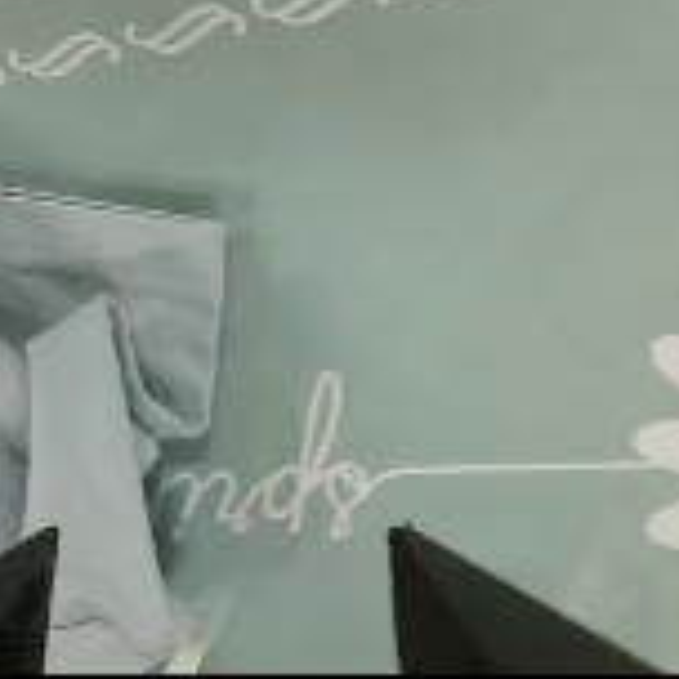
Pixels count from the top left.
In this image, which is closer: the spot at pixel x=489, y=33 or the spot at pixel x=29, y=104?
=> the spot at pixel x=489, y=33
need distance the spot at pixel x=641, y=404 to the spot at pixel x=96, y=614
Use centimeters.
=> approximately 14.7 centimetres
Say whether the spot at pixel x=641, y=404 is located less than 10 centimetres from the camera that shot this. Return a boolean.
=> false
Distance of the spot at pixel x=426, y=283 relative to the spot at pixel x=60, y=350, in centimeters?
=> approximately 9.6 centimetres
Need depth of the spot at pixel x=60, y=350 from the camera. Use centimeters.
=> approximately 26.2 centimetres
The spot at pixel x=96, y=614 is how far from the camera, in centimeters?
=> approximately 26.6 centimetres
